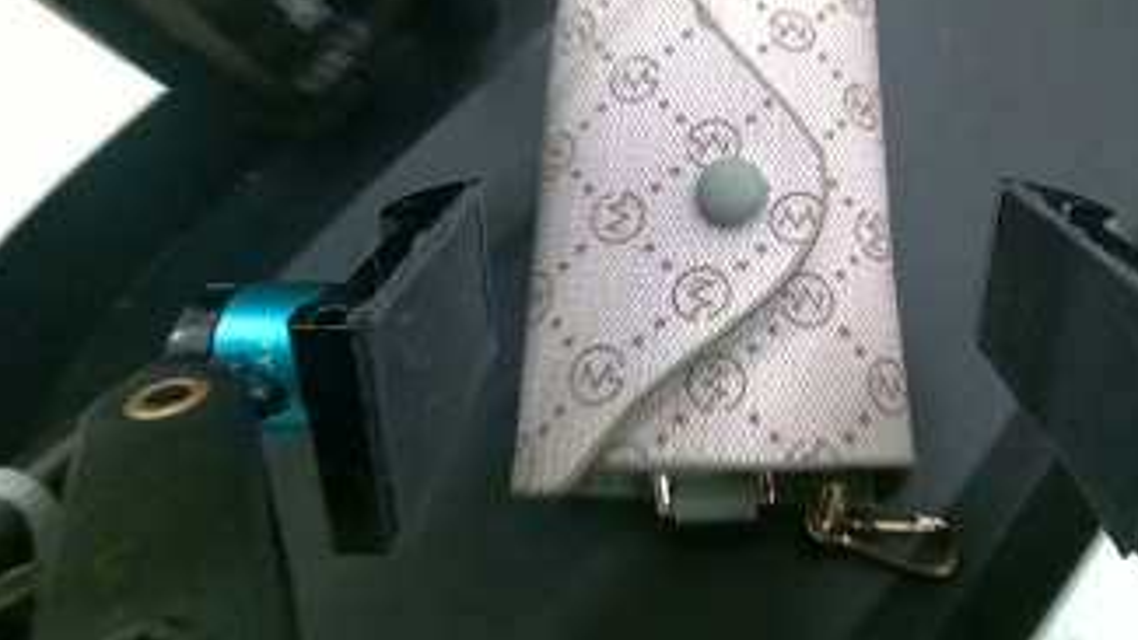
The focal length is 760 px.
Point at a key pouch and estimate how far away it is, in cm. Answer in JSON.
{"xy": [716, 208], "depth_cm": 11.3}
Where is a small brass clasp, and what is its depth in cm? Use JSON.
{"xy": [880, 529], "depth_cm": 12.7}
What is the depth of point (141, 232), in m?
0.14
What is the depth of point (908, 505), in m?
0.13
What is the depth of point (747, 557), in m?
0.13
